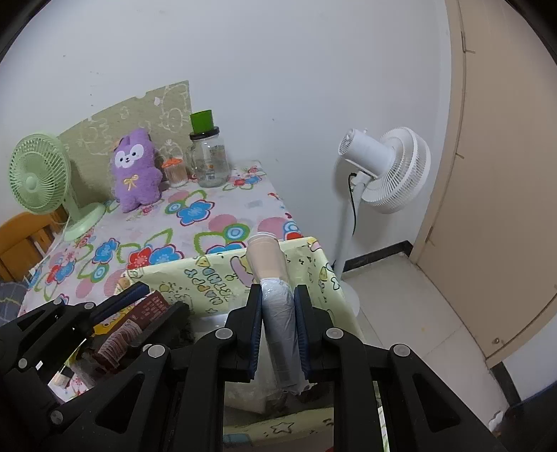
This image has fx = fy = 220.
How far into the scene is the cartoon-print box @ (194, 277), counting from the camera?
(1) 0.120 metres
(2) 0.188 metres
(2) 0.188 metres

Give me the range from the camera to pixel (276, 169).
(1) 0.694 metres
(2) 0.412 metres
(1) 0.694 metres

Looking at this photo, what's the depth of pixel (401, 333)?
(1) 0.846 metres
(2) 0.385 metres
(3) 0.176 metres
(1) 0.846 metres

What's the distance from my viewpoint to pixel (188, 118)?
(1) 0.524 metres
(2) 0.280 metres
(1) 0.524 metres

